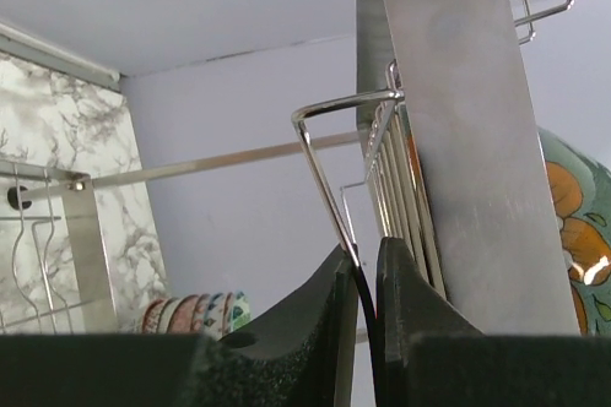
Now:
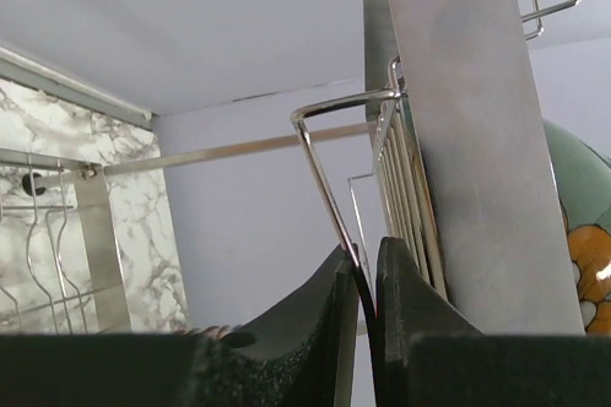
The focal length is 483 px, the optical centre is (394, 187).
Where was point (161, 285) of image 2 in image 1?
[137, 253]
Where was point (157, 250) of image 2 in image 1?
[131, 218]
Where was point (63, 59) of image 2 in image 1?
[12, 11]
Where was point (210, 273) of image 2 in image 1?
[189, 241]
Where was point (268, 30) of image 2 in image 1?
out of view
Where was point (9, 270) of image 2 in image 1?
out of view
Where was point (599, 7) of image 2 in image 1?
out of view
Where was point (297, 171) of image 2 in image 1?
[277, 134]
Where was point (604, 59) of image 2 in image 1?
[594, 15]
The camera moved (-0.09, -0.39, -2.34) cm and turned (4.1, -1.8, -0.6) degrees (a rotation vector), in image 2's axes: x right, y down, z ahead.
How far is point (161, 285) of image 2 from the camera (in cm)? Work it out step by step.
Same point in image 1: (137, 253)
Lens distortion: small
Corrected for the turn = (137, 253) rotated by (-4.1, 1.8, 0.6) degrees = (152, 285)
Shift in x = 152 - 161 = -9 px, too small to triangulate
Depth by eye ~ 70.6 cm
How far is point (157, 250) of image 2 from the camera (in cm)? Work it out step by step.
Same point in image 1: (131, 218)
Lens distortion: small
Corrected for the turn = (131, 218) rotated by (-4.1, 1.8, 0.6) degrees = (148, 249)
Shift in x = 148 - 157 = -9 px, too small to triangulate
Depth by eye ~ 71.8 cm
